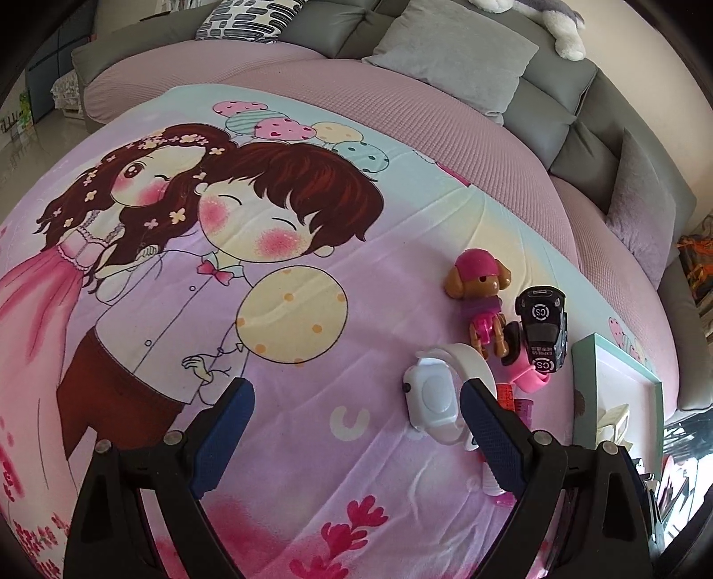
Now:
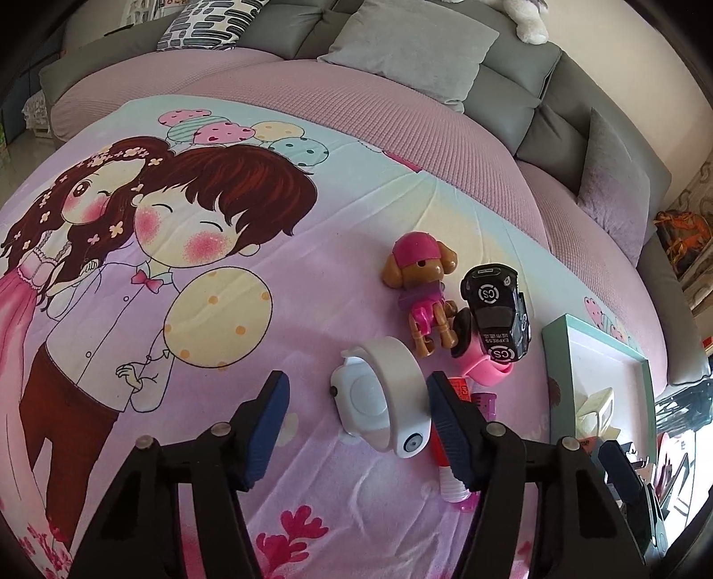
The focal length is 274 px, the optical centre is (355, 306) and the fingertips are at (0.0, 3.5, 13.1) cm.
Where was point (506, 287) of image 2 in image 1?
[555, 308]
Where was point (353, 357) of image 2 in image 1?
[427, 358]
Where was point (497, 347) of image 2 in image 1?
[541, 358]
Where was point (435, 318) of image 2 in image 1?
[493, 329]
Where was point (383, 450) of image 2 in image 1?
[449, 443]
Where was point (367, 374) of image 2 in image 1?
[436, 375]
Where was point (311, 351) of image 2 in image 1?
[383, 352]
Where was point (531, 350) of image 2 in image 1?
[565, 363]
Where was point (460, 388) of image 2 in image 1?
[507, 393]
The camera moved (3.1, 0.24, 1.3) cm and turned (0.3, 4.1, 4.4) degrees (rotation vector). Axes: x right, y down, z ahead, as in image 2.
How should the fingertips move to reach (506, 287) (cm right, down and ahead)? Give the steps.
Match in image 1: (555, 308)
Lens distortion: too large to triangulate
Estimated depth ≈ 12.7 cm
Right of the camera ≈ 7.8 cm
Down from the camera ≈ -1.0 cm
From the fingertips = (right, down, depth) − fingertips = (7.8, -1.0, 12.7) − (0.0, 3.5, 13.1) = (7.8, -4.5, -0.4) cm
Between the fingers? no
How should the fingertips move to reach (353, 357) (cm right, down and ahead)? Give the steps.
Match in image 1: (427, 358)
Lens distortion: small
Corrected for the turn = (427, 358) rotated by (-0.3, -4.1, -4.4) degrees = (410, 354)
Parallax in x = 410 − 353 = 57 px
Pixels from centre = 410 − 355 = 55 px
Depth = (focal length × move right − pixels from centre × move ahead) ÷ parallax = (274 × 3.1 − 55 × 1.3) ÷ 57 = (849.4 − 71.5) ÷ 57 = 777.9 ÷ 57 = 13.6 cm
Right of the camera = (x − centre x) × depth ÷ focal length = (353 − 355) × 13.6 ÷ 274 = -0.1 cm
Down from the camera = (y − centre y) × depth ÷ focal length = (357 − 306) × 13.6 ÷ 274 = 2.5 cm
From the fingertips = (right, down, depth) − fingertips = (-0.1, 2.5, 13.6) − (0.0, 3.5, 13.1) = (-0.1, -1.0, 0.5) cm
Between the fingers? maybe
